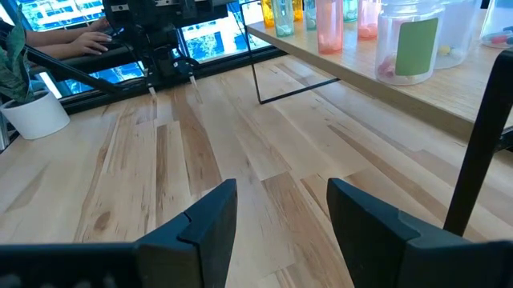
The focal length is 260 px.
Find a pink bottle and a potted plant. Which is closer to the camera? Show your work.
Pink bottle: at (326, 20), depth ~ 22.2 cm
Potted plant: at (34, 112), depth ~ 53.5 cm
Comparison: 22.2 < 53.5
Closer: pink bottle
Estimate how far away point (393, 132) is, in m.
0.368
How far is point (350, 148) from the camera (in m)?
0.353
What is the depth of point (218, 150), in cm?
40.2
